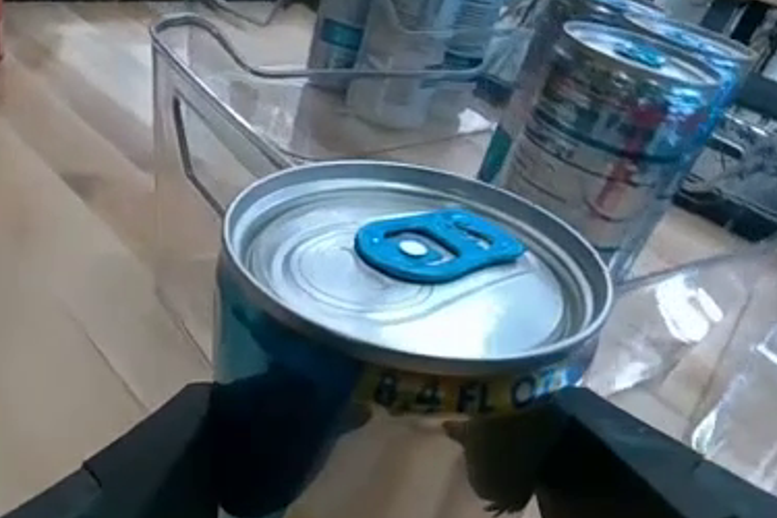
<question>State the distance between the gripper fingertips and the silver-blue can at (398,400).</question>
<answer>0.035 metres</answer>
